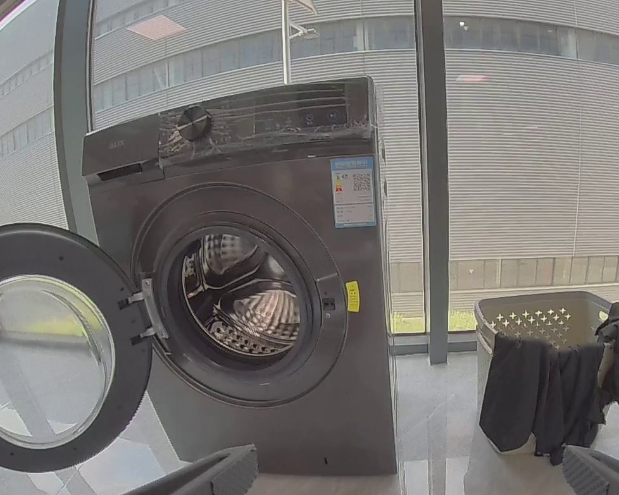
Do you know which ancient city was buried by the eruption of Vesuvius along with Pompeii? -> Herculaneum
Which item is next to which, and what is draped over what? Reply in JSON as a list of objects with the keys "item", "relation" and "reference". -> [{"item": "basket", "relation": "next to", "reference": "washing machine"}, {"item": "dark cloth", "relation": "draped over", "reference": "basket"}]
Distance, the surface at column 456, row 365 to the laundry basket seen at column 538, row 305 (inches)? Format: JSON -> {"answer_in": 16.7}
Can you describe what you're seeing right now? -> I see a dark grey front-loading washing machine with its door open in front of large windows, and a basket with dark cloth hanging over its edge to the right.
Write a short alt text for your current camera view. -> An open washing machine stands by tall windows beside a basket of dark laundry.
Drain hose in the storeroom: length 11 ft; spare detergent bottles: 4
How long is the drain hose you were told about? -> The drain hose in the storeroom is 11 ft long.
